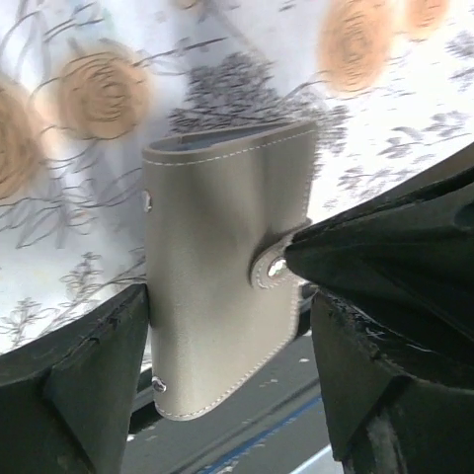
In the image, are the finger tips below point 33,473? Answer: no
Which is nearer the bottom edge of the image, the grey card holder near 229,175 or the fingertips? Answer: the fingertips
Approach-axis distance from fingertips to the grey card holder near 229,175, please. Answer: 0.018 meters
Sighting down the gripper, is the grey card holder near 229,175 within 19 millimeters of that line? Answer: no
